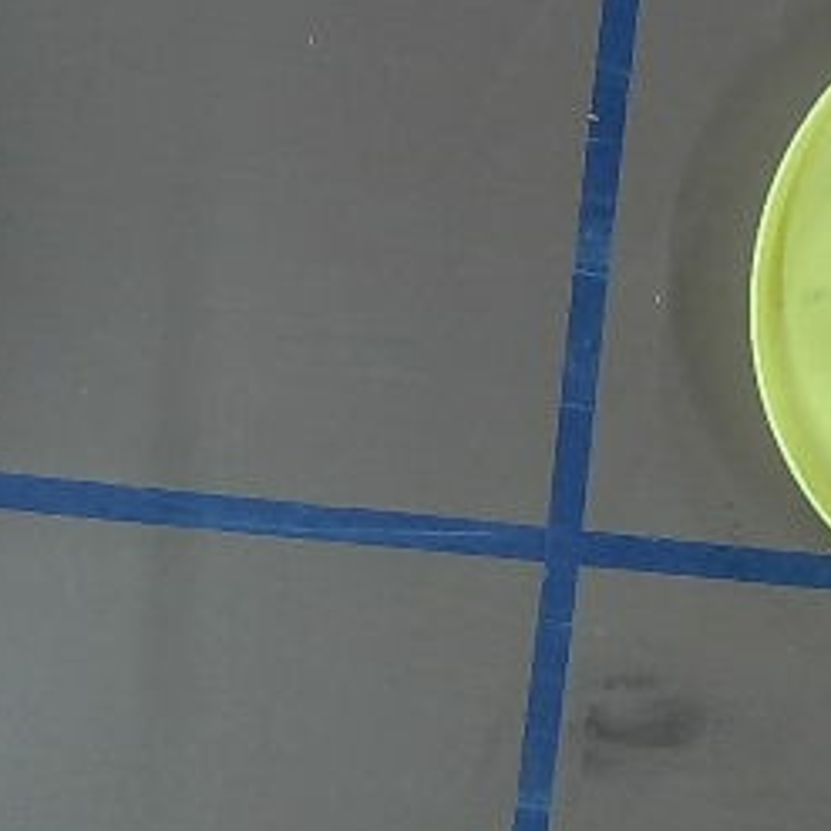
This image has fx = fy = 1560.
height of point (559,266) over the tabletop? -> 0 inches
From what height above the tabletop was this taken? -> 17 inches
